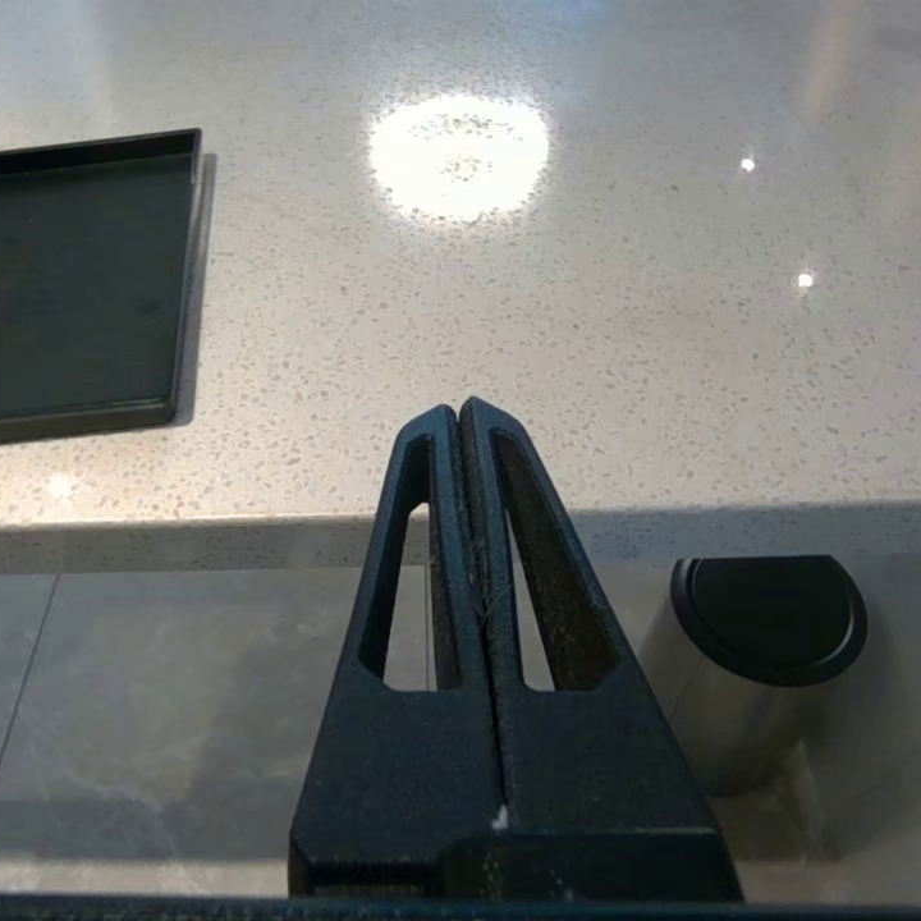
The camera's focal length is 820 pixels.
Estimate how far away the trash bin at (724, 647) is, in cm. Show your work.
Actual span: about 17.8 cm
Edges: (663, 610), (821, 706)
Span in the image = sqrt((821 - 663)^2 + (706 - 610)^2) = 185 px
Depth = focal length * actual span / span in the image = 820 * 17.8 / 185 = 78.9 cm
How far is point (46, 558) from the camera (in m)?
0.332
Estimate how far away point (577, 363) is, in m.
0.365
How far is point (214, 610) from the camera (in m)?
1.160
